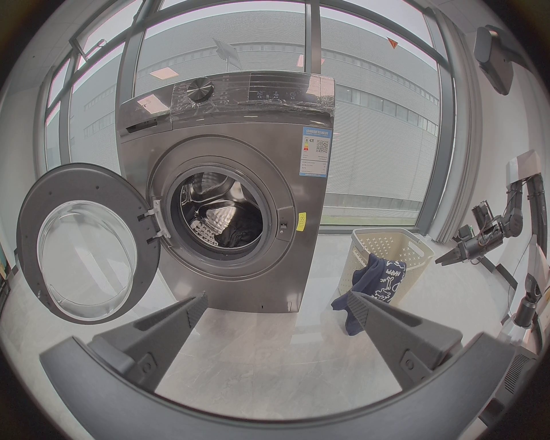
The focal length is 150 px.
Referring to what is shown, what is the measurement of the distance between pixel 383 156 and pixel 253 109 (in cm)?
129.8

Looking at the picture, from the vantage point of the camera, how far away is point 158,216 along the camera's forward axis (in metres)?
0.396

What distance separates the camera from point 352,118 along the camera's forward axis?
940 millimetres

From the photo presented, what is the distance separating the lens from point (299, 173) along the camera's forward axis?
336mm

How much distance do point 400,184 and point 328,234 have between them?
2.908ft

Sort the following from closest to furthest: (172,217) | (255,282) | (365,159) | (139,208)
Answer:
(139,208)
(172,217)
(255,282)
(365,159)

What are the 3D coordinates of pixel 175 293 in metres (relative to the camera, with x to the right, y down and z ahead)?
(-0.460, 0.347, 0.568)

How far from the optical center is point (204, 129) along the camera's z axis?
28.6 cm

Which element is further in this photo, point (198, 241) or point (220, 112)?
point (198, 241)

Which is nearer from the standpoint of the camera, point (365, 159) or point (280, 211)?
point (280, 211)

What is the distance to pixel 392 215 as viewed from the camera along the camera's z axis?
4.278 ft

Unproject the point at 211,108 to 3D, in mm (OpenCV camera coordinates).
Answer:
(-137, -240, 261)

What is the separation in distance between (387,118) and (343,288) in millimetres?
1362

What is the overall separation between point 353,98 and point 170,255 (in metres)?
1.502

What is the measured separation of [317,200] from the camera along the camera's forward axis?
365 mm

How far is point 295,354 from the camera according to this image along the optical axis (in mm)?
447

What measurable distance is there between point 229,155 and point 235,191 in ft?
1.041

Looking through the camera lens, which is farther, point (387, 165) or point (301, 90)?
point (387, 165)

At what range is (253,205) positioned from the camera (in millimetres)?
664

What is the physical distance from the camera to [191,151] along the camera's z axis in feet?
1.045

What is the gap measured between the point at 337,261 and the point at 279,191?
2.599 feet

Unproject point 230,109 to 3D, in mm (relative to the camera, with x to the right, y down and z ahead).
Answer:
(-95, -234, 265)

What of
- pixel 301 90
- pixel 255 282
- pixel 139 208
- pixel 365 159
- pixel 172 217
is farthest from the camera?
pixel 365 159
